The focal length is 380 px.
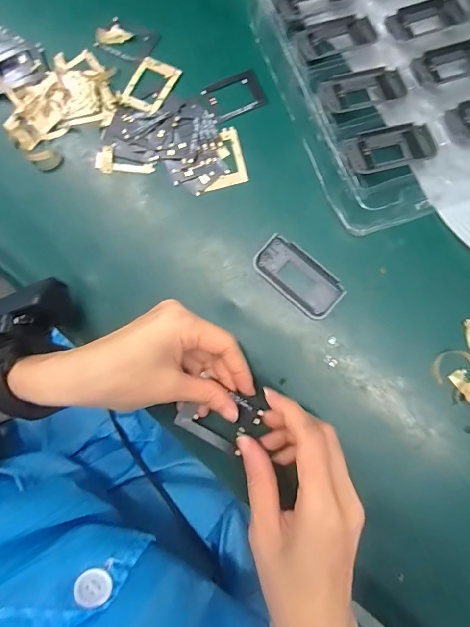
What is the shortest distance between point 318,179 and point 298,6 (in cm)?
17.3

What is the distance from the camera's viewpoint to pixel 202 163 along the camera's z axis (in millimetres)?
326

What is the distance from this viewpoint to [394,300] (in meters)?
0.300

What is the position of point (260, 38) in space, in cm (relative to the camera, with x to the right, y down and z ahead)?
(2.4, -26.1, 32.2)

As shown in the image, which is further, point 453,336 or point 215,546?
point 215,546

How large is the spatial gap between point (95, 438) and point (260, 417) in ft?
0.713

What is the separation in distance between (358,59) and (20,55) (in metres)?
0.321

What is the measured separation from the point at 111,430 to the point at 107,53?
1.241 feet

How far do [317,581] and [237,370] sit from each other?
12.7 centimetres

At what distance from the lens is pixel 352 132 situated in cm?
28.7

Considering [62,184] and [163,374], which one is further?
[62,184]

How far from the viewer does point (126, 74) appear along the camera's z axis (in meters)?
0.343

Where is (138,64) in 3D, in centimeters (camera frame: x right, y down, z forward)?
(-9.2, -24.1, 34.3)

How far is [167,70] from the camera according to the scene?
33.5 centimetres

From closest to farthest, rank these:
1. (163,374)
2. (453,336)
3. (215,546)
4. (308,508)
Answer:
(308,508)
(163,374)
(453,336)
(215,546)

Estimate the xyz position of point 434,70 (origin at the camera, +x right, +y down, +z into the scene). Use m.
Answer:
(0.183, -0.223, 0.300)

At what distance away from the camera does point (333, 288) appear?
0.303 meters

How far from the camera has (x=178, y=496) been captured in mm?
418

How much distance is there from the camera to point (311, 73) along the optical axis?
297 mm

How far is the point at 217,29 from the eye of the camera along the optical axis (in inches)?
13.39

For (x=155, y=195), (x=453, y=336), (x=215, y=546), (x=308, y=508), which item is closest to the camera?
(x=308, y=508)

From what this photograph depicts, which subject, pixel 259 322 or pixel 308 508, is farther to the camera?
pixel 259 322

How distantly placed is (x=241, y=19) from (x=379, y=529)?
46.1 centimetres
